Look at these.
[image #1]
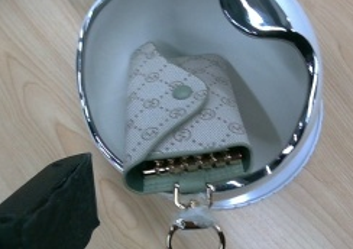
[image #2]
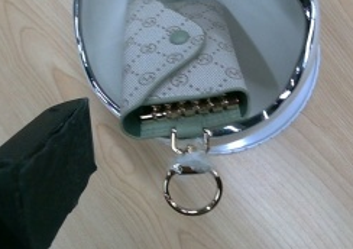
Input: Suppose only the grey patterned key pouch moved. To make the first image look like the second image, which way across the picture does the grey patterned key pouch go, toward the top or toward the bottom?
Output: Toward the top.
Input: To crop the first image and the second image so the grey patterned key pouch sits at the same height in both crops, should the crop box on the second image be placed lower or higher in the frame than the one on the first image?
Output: Higher.
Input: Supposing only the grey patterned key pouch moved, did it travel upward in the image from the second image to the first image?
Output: No.
